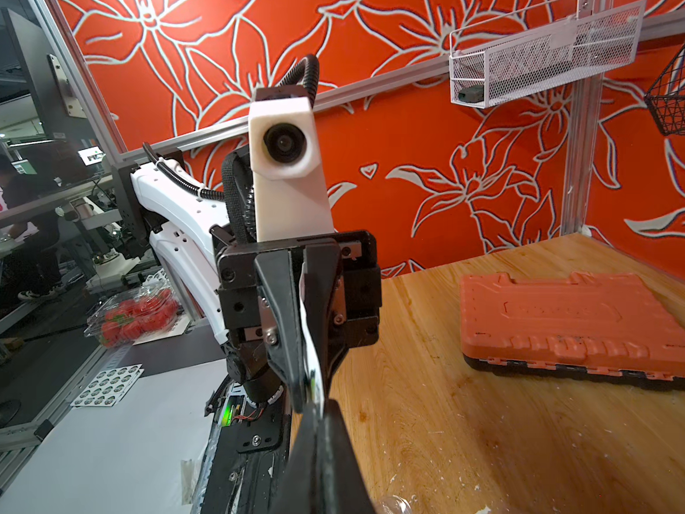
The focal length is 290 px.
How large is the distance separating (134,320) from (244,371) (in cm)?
49.5

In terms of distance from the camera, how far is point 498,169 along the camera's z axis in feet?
2.462

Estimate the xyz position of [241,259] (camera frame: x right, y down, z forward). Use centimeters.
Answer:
(-6.2, 0.1, 17.5)

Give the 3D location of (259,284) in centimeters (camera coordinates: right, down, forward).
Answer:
(-4.9, 1.5, 17.1)

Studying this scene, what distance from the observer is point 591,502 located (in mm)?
335

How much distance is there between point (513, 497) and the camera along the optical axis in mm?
350

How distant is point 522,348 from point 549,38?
479mm

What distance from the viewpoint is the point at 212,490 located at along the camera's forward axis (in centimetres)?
41.3

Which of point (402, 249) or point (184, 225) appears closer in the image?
point (184, 225)

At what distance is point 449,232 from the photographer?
80.7 cm

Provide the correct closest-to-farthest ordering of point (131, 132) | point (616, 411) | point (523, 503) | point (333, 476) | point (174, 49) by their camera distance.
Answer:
point (333, 476), point (523, 503), point (616, 411), point (174, 49), point (131, 132)

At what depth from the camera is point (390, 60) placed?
622mm

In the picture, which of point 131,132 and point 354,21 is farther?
point 131,132

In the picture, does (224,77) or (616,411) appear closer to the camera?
(616,411)

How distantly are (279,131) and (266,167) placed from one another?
0.073 ft

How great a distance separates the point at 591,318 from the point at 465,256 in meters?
0.389

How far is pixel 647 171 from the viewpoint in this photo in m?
0.615

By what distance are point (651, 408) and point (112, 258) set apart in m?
1.595

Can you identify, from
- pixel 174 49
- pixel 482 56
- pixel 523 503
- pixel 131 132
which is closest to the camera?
pixel 523 503

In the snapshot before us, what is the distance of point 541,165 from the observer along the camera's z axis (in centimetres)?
75.5

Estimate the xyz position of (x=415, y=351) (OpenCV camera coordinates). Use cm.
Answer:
(13.2, 16.1, 55.5)

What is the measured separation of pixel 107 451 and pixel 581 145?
114.2cm

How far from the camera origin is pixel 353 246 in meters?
0.192
